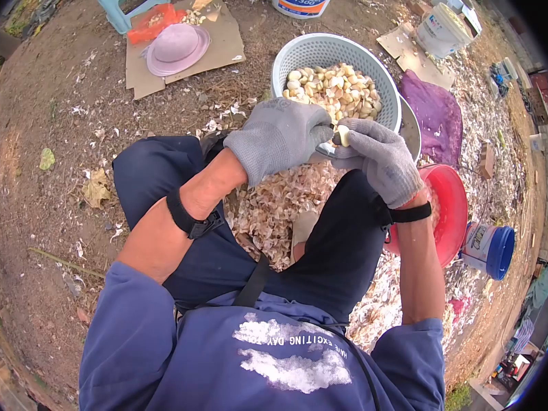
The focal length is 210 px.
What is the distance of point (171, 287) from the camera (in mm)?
317

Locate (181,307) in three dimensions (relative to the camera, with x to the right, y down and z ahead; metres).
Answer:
(-0.179, 0.201, 0.352)

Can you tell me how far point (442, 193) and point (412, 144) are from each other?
1.046 feet

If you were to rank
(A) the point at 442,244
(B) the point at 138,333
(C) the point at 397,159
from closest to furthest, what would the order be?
(B) the point at 138,333
(C) the point at 397,159
(A) the point at 442,244

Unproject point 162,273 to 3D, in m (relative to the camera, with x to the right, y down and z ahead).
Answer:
(-0.153, 0.094, 0.253)

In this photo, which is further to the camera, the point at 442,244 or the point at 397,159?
the point at 442,244

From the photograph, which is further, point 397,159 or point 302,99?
point 302,99

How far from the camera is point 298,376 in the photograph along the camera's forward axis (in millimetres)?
199

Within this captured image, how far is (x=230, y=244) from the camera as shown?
387 mm

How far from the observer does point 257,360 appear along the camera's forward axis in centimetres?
20.3

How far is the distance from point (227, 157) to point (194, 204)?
6.7 centimetres

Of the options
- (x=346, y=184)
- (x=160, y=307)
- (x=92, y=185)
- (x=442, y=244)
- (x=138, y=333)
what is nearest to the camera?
(x=138, y=333)

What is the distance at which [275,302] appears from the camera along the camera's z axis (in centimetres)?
36.6

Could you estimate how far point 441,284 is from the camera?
0.25m

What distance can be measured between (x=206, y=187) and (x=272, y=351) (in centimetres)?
22.8

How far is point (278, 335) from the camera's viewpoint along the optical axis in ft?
0.82

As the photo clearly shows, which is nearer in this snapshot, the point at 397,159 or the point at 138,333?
the point at 138,333

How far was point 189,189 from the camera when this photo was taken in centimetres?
23.5

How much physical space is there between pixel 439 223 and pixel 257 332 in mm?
707

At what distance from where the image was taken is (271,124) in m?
0.23

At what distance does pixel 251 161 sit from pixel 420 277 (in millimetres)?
310

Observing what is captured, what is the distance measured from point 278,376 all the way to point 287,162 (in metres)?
0.26

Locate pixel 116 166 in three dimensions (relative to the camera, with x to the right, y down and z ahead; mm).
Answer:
(-233, -61, 248)
